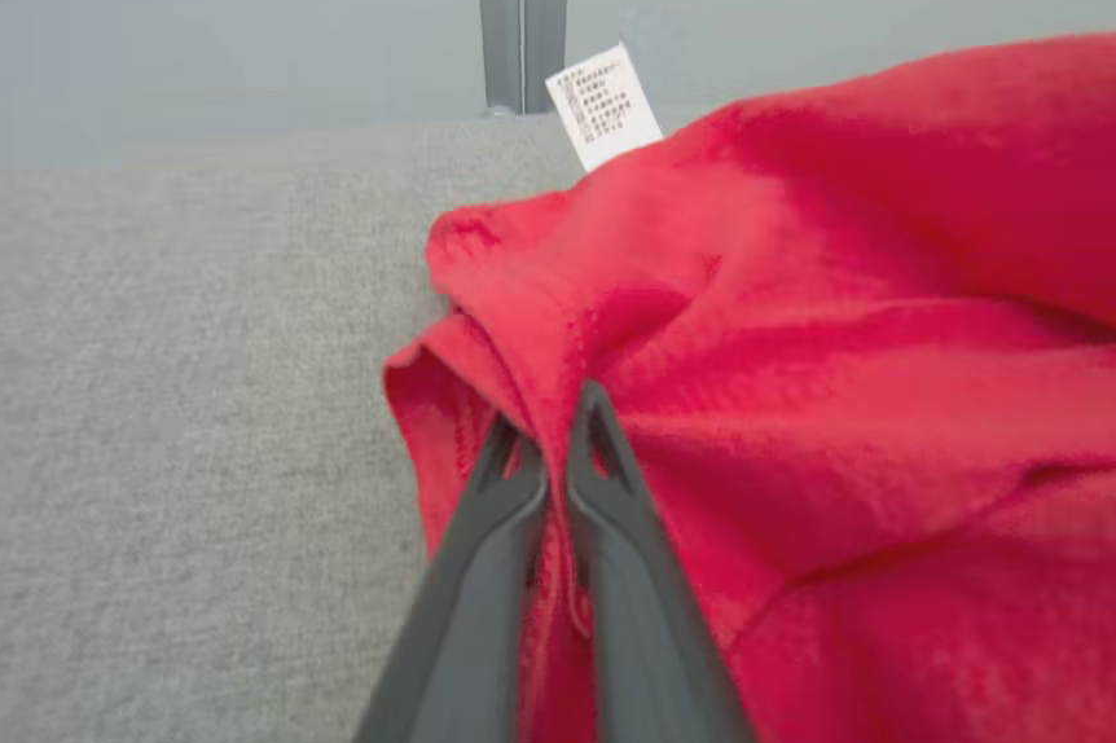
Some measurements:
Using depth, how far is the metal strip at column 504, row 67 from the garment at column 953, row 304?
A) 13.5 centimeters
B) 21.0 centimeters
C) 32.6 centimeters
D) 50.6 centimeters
D) 50.6 centimeters

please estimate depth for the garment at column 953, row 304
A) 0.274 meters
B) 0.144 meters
B) 0.144 meters

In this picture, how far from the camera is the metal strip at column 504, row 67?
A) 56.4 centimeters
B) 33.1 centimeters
A) 56.4 centimeters

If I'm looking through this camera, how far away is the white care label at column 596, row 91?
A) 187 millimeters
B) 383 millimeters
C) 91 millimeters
A) 187 millimeters

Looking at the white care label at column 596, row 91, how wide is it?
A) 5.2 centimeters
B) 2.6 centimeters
B) 2.6 centimeters

